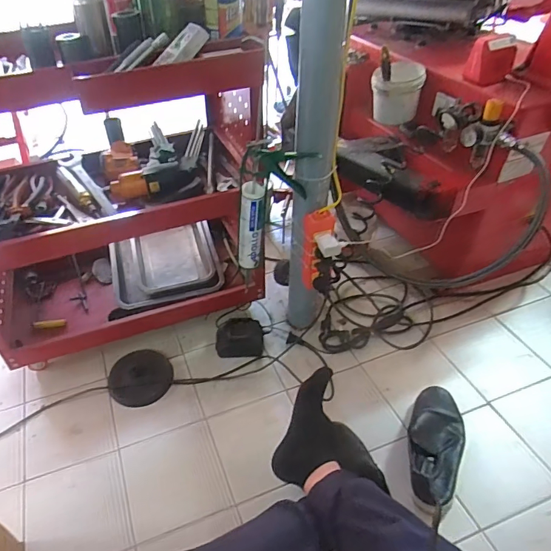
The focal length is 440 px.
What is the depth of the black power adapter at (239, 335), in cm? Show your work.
Endpoints: (215, 339), (264, 339)
Actual size ≈ 12.5 cm
Size in the image = 264 − 215 = 49 px
Depth = focal length × actual size ÷ size in the image = 440 × 12.5 ÷ 49 = 112.2 cm
